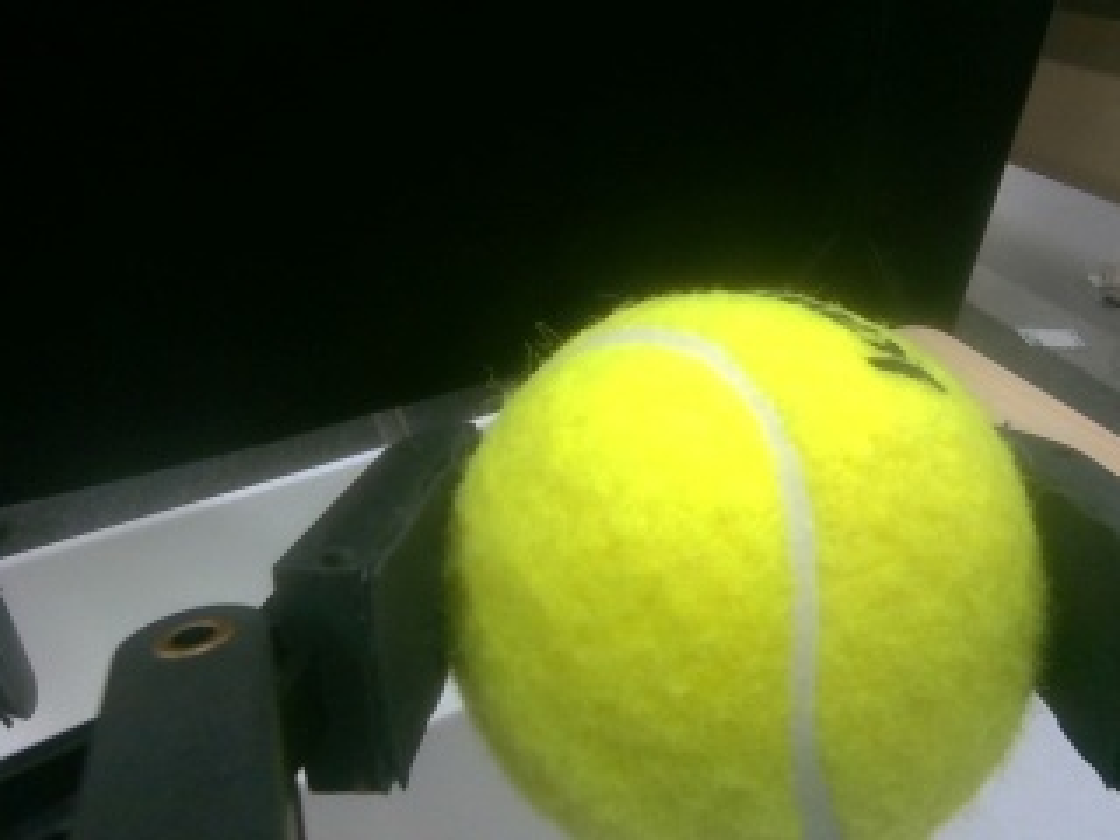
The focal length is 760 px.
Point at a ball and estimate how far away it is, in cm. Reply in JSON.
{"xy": [747, 572], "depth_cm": 6.7}
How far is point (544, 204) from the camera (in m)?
1.140
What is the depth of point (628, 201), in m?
1.200
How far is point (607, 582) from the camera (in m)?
0.069
